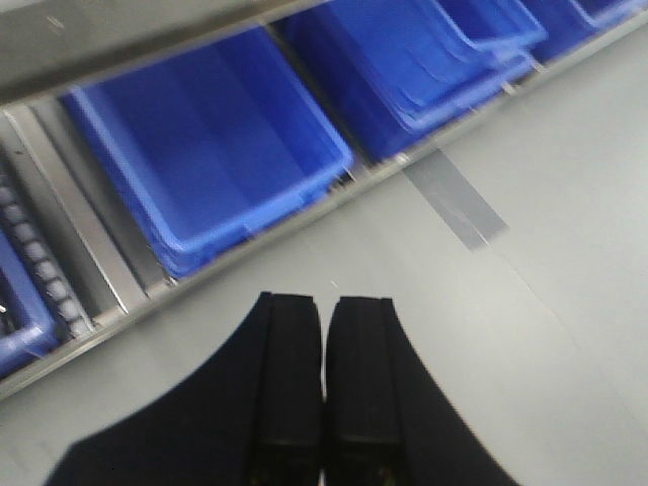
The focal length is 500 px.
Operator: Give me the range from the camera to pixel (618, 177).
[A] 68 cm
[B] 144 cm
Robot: [B]
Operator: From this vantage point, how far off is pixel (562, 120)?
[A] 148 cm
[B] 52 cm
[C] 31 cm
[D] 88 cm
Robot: [A]
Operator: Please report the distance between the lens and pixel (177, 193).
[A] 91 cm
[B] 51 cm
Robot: [A]
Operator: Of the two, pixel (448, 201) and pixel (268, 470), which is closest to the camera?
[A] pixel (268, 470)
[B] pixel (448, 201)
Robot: [A]
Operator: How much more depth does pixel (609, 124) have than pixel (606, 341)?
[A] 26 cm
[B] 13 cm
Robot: [A]
